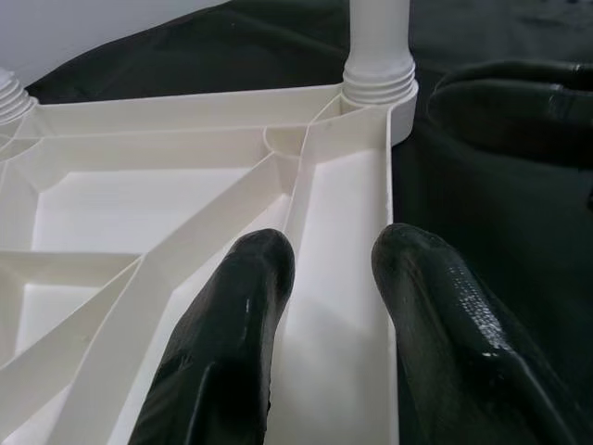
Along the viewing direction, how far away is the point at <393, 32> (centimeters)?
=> 22.3
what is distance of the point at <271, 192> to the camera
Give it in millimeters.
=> 225
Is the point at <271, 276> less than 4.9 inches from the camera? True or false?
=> True
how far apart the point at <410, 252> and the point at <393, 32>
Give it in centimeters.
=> 19.2
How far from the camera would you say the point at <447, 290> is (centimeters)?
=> 6.4
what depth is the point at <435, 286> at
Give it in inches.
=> 2.6
